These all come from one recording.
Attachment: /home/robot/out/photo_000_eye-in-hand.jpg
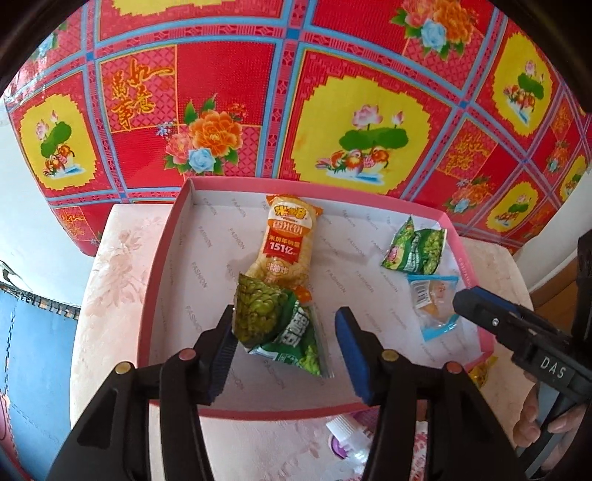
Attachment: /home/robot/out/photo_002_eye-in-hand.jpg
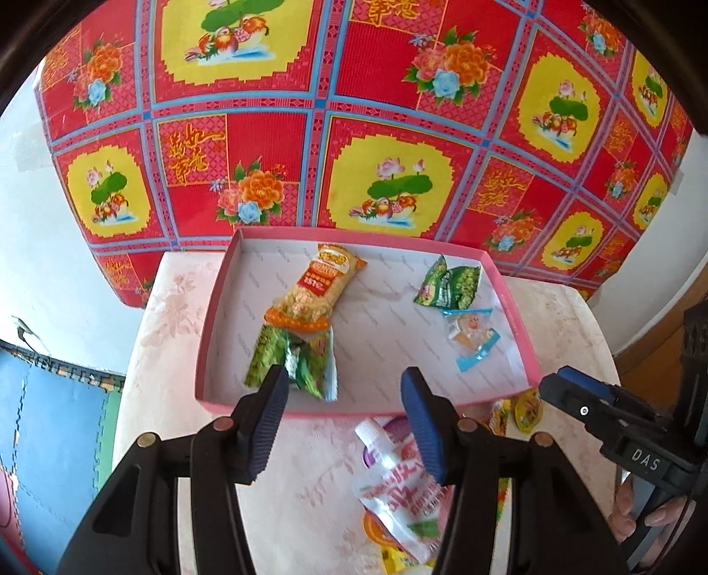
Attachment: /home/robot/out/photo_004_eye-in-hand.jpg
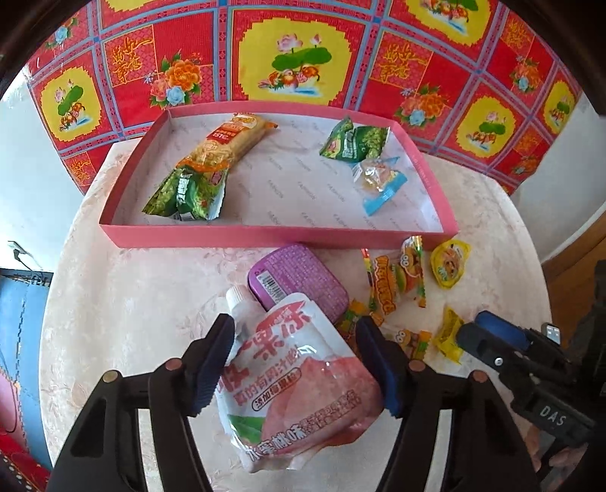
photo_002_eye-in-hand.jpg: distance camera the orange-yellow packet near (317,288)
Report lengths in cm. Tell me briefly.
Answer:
Close to 22.4 cm.
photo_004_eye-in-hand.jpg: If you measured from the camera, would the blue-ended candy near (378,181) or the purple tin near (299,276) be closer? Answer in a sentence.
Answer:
That's the purple tin.
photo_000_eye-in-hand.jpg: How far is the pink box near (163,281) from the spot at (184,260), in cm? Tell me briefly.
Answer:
roughly 3.0 cm
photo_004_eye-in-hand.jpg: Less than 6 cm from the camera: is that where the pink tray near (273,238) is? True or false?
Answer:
False
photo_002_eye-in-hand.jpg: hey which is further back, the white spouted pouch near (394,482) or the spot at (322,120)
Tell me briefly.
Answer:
Probably the spot at (322,120).
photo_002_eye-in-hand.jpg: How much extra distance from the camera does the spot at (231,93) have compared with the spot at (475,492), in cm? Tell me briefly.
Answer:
9.9 cm farther.
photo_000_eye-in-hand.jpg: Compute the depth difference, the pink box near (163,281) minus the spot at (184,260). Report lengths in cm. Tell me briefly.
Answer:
-2.7 cm, approximately.
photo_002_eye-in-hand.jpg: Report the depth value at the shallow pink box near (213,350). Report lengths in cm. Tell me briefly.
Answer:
Around 18.7 cm.
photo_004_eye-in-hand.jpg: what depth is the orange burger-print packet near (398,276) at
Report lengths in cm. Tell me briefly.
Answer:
Maybe 14.1 cm.
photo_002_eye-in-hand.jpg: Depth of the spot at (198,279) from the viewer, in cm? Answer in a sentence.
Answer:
It's 23.8 cm away.
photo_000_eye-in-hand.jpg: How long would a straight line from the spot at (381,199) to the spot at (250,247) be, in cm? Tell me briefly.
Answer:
Close to 13.7 cm.
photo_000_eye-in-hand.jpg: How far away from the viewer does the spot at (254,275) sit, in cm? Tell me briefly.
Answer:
15.0 cm from the camera.
